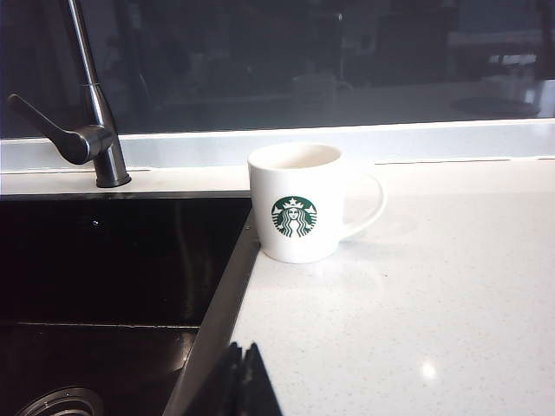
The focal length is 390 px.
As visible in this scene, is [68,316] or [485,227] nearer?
[485,227]

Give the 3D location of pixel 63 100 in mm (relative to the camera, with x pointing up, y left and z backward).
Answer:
(166, 344, -623)

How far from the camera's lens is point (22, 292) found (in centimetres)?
56.7

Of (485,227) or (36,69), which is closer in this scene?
(485,227)

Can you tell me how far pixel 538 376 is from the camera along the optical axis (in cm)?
22.1

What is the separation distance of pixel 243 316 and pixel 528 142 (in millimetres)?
502

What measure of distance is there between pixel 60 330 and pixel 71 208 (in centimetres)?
18.2

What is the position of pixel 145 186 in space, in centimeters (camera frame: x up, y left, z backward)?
(2.8, 19.5, -56.1)

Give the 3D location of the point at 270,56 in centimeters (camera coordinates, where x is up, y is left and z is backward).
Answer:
(21.5, 1.6, -56.6)

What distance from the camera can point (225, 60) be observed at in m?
0.574

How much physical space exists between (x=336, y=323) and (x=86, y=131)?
42.0 centimetres

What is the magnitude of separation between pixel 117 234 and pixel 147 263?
5.5 centimetres

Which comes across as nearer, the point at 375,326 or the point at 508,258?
the point at 375,326

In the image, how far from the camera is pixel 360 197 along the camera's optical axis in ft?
1.572

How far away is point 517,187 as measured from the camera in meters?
0.475

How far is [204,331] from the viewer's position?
0.273m

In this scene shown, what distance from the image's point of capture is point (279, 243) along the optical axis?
13.66 inches

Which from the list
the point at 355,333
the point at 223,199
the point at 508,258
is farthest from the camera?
the point at 223,199

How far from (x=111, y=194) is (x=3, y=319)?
26.9 cm

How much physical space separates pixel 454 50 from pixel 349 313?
434mm

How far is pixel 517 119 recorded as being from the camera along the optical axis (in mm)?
569

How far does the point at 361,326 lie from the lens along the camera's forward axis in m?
0.269

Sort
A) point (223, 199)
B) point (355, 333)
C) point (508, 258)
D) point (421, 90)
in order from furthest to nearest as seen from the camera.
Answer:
point (421, 90) > point (223, 199) > point (508, 258) > point (355, 333)
